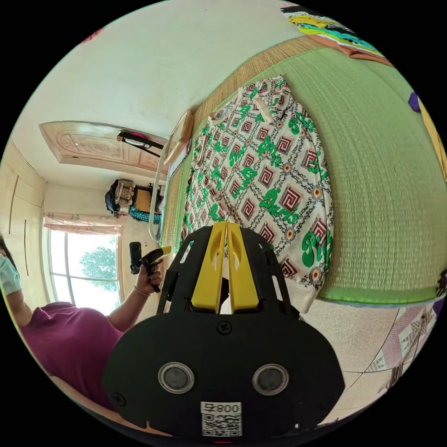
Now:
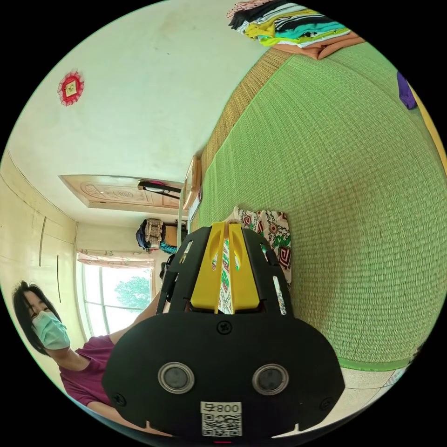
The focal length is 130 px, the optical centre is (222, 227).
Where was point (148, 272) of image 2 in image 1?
[115, 241]
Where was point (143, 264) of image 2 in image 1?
[109, 230]
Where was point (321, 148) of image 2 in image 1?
[342, 105]
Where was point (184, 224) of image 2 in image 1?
[159, 189]
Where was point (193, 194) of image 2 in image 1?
[179, 146]
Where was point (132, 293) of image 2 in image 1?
[98, 265]
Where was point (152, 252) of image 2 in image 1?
[121, 217]
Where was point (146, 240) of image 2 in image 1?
[116, 202]
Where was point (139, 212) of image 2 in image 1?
[112, 171]
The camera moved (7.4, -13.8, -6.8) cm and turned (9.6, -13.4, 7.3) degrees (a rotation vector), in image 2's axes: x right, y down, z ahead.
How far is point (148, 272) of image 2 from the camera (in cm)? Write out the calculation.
In image 1: (115, 241)
Lens distortion: too large to triangulate
Estimated depth: about 302.5 cm
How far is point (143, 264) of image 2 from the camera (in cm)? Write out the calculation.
In image 1: (109, 230)
Lens distortion: too large to triangulate
Estimated depth: about 284.6 cm
